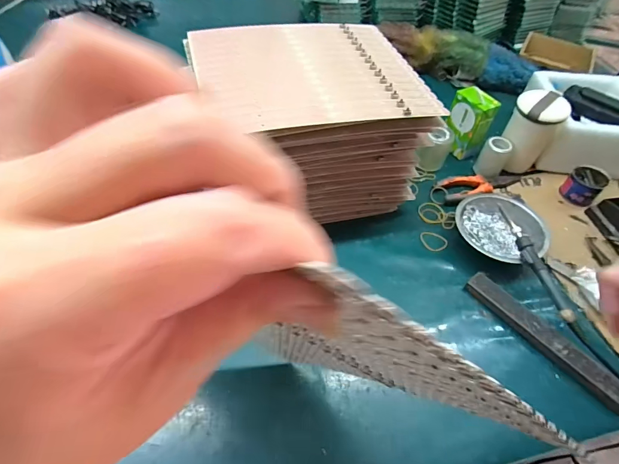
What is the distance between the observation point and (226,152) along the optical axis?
3.09 inches

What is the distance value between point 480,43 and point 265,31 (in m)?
0.504

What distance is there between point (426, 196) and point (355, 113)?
254 mm

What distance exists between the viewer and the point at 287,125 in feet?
1.267

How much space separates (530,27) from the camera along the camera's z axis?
87.2 cm

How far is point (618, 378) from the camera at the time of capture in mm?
405

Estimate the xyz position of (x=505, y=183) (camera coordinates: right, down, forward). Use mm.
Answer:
(329, -81, 606)

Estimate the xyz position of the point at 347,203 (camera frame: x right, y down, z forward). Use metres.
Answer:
(0.055, -0.042, 0.525)

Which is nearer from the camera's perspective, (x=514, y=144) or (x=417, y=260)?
(x=417, y=260)

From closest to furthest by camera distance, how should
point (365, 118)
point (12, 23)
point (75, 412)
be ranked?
point (75, 412)
point (365, 118)
point (12, 23)

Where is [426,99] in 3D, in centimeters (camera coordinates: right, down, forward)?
(14.5, -16.4, 44.6)

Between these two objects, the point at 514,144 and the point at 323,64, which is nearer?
the point at 323,64

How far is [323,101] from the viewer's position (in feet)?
1.372

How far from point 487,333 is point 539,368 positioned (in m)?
0.067

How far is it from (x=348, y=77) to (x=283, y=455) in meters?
0.440

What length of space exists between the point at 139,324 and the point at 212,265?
18mm

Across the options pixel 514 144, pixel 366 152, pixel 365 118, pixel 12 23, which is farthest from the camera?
pixel 12 23

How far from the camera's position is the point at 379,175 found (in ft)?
1.636

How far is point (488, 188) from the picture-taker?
601 millimetres

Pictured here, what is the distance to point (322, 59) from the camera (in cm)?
47.8

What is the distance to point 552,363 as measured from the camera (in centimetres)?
43.8

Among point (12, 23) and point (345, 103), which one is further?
point (12, 23)

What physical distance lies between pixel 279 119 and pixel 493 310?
14.50 inches
